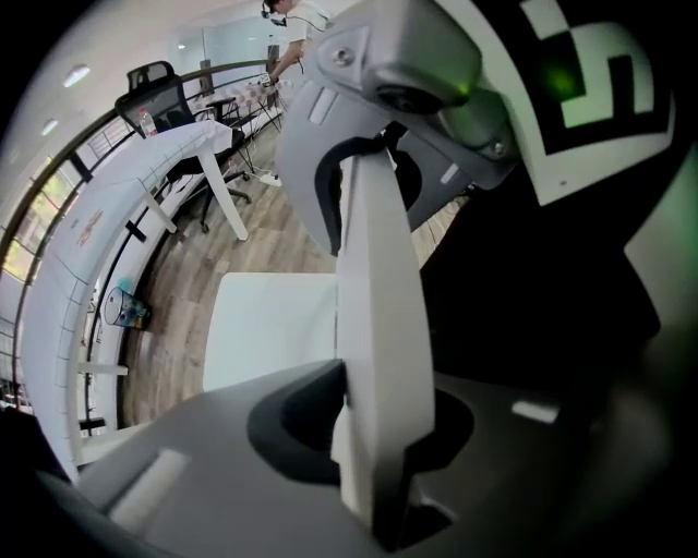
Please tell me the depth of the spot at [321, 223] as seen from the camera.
~114 mm
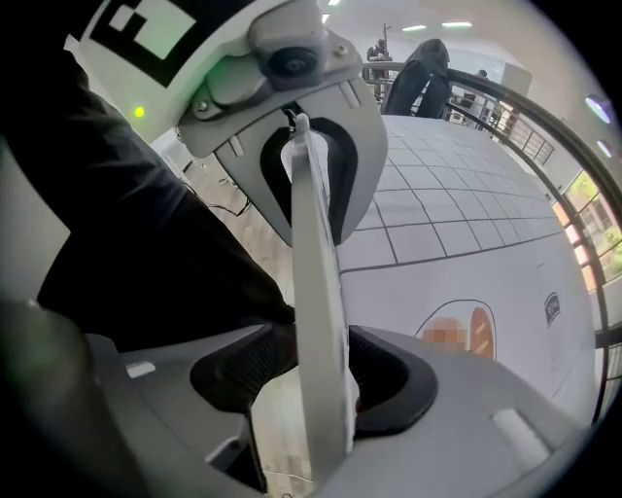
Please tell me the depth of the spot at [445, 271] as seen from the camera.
~134 mm
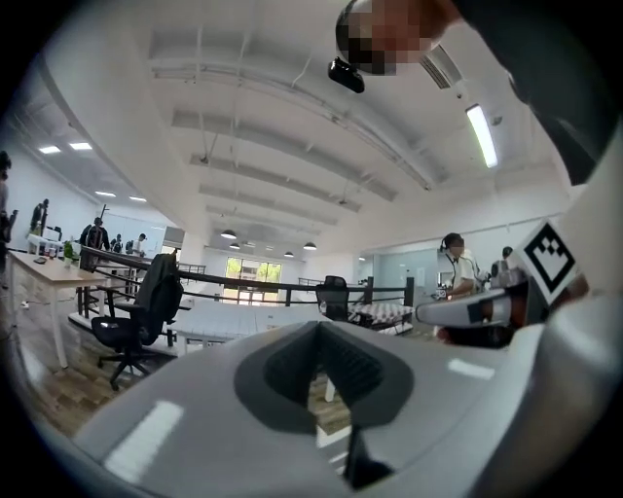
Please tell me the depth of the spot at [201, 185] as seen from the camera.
~4046 mm
